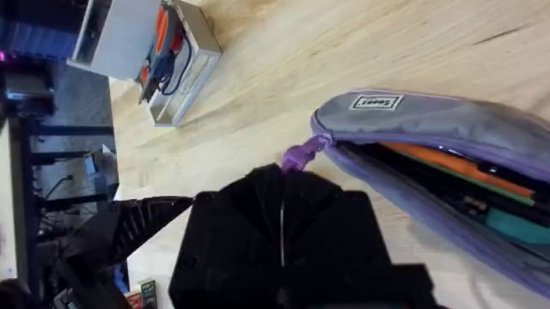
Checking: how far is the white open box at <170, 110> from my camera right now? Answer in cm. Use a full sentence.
The white open box at <170, 110> sits 55.1 centimeters from the camera.

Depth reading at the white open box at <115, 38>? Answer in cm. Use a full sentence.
In this image, the depth of the white open box at <115, 38> is roughly 50.8 centimeters.

